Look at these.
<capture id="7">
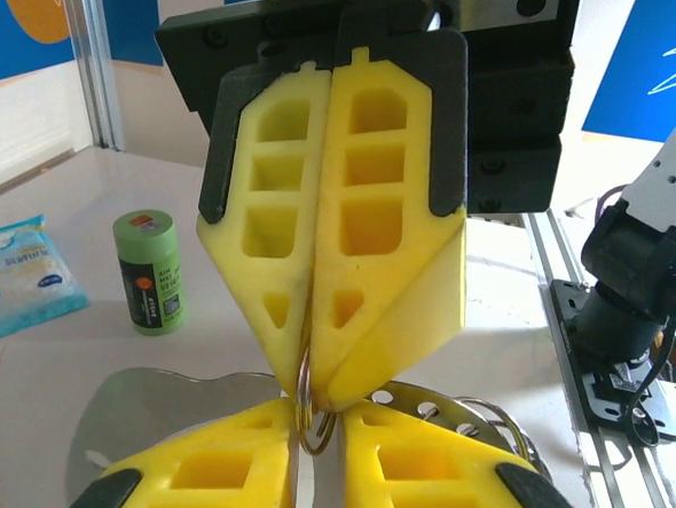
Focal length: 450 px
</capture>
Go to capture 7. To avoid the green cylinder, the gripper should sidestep right.
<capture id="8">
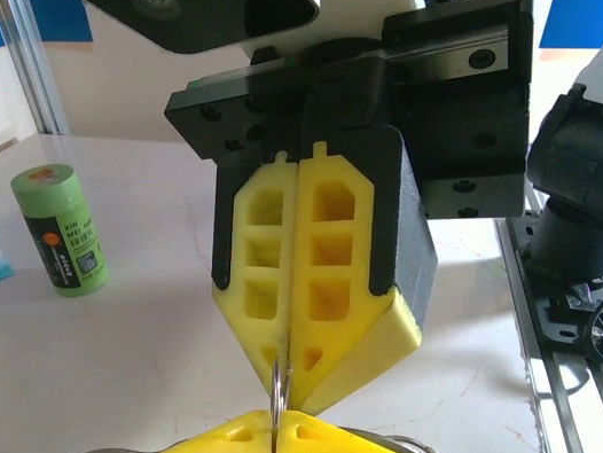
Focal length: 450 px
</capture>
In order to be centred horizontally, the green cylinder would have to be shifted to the right.
